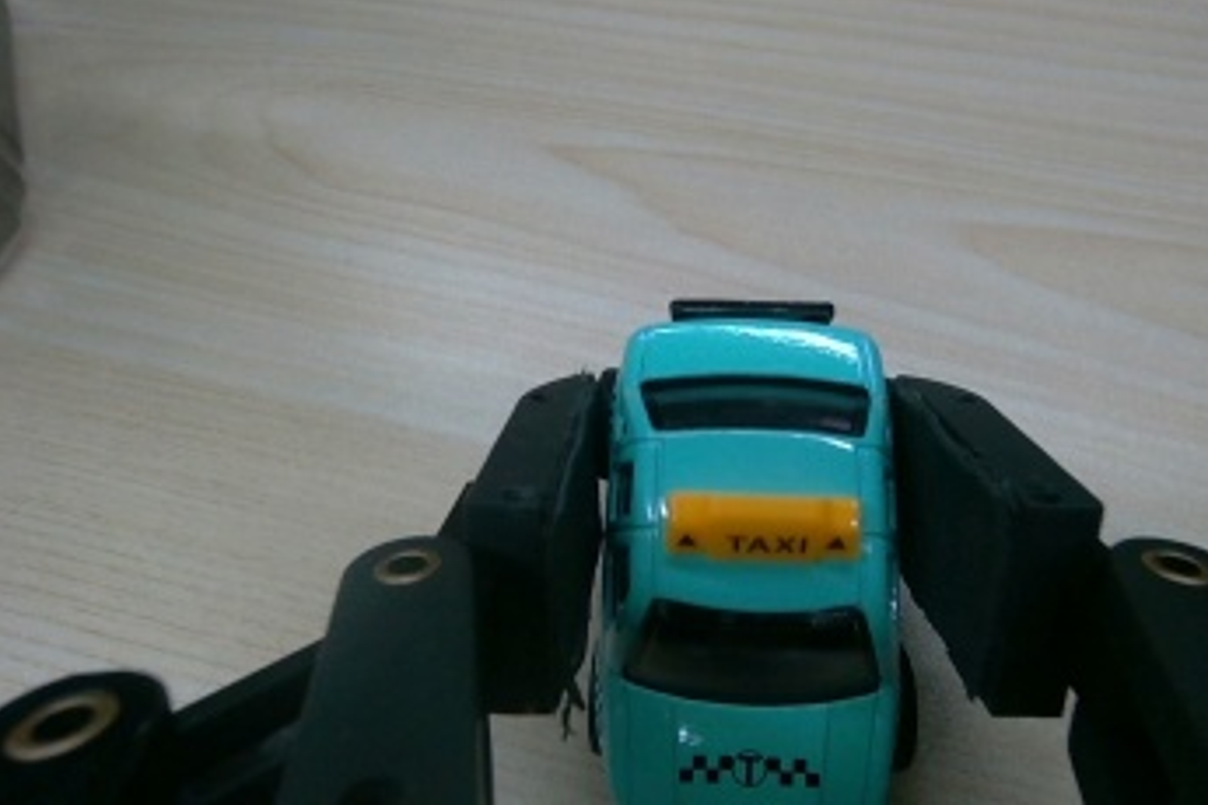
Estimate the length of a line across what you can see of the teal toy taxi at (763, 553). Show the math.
Actual span ≈ 2.9 cm
Opposite edges: (604, 553), (894, 553)
Span in the image = 894 − 604 = 290 px
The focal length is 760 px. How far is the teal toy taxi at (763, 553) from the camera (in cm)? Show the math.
Distance from the camera = focal length × actual span ÷ span in the image = 760 × 2.9 ÷ 290 = 7.6 cm
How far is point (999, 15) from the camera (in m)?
0.187
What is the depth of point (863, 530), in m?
0.074
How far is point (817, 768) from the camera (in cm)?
7.1
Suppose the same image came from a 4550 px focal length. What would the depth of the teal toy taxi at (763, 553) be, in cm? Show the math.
Distance from the camera = focal length × actual span ÷ span in the image = 4550 × 2.9 ÷ 290 = 45.5 cm
